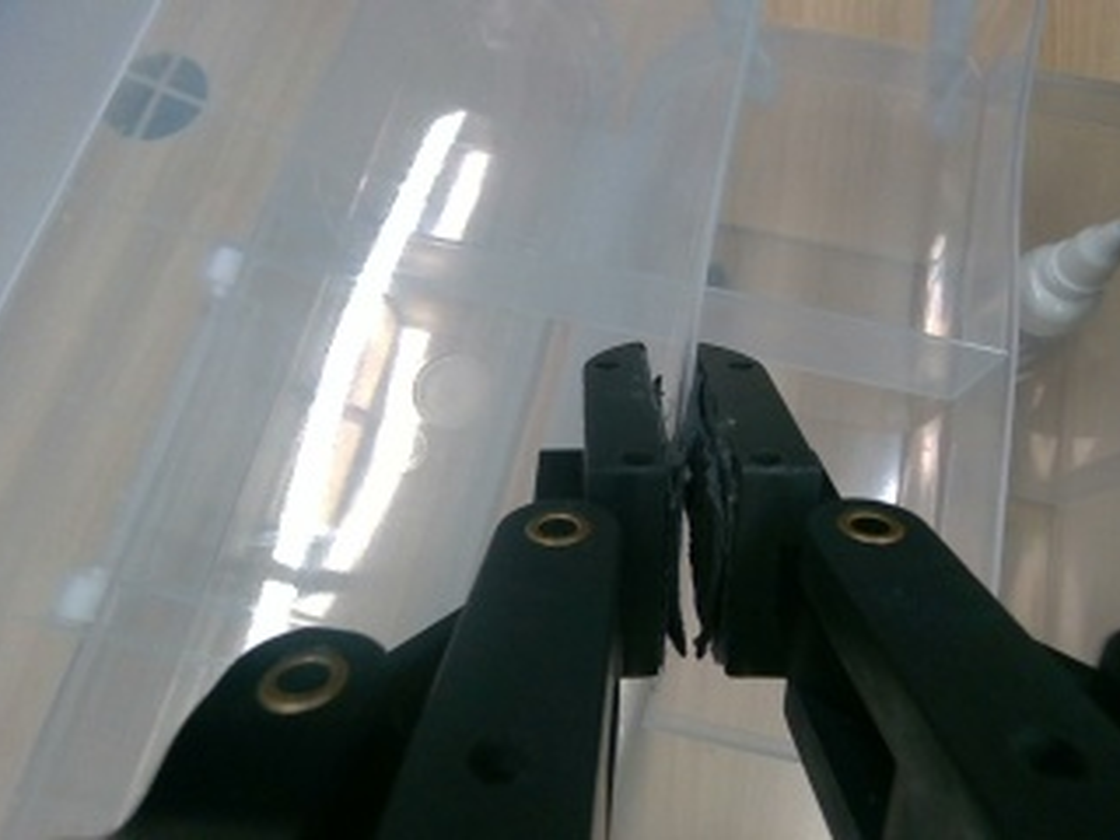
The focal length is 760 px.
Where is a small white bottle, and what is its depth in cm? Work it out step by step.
Location: (1072, 274)
Edge pixels: (1020, 321), (1119, 222)
Apparent size = √((1119 − 1020)² + (321 − 222)²) = 140 px
True size ≈ 4.6 cm
Distance = focal length × true size / apparent size = 760 × 4.6 / 140 = 25.0 cm
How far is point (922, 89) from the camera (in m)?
0.346
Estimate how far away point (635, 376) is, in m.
0.111
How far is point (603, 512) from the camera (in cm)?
7.8
